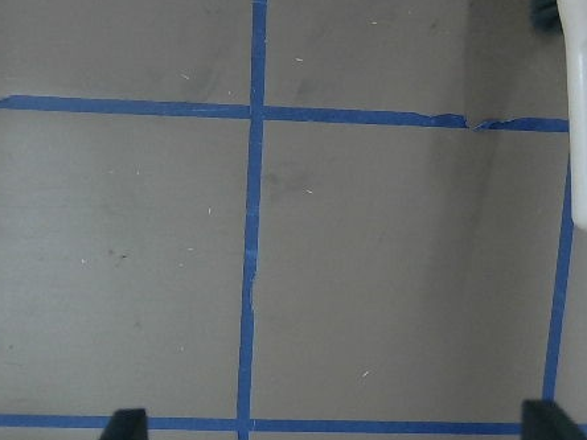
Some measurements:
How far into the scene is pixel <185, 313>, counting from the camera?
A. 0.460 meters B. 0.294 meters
A
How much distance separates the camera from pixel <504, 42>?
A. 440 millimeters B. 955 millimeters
A
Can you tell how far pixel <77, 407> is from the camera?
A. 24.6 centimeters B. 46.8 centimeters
B
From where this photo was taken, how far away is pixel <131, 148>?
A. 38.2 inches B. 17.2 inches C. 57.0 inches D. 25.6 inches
B
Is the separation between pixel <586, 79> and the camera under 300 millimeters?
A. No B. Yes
A
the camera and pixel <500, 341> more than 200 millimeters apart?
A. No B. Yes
B
